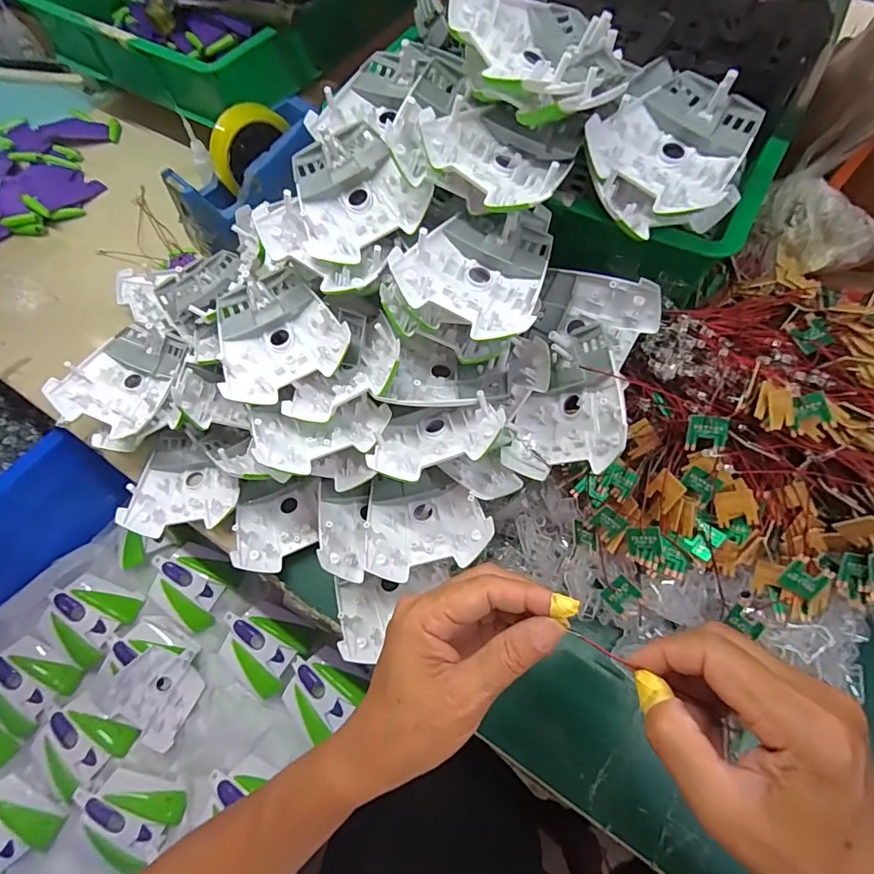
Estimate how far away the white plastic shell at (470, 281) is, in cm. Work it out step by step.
Edges: (388, 265), (548, 265)
Physical size ≈ 11.2 cm
Size in pixels = 548 - 388 = 160 px
Focal length ≈ 470 px
Distance from the camera = focal length × physical size / size in pixels = 470 × 11.2 / 160 = 32.9 cm
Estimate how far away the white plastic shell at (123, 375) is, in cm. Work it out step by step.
Edges: (65, 422), (184, 341)
Physical size ≈ 13.6 cm
Size in pixels = √((184 - 65)² + (422 - 341)²) = 144 px
Distance from the camera = focal length × physical size / size in pixels = 470 × 13.6 / 144 = 44.4 cm
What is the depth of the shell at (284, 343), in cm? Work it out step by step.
Edges: (218, 336), (351, 336)
Physical size ≈ 10.5 cm
Size in pixels = 351 - 218 = 133 px
Distance from the camera = focal length × physical size / size in pixels = 470 × 10.5 / 133 = 37.1 cm
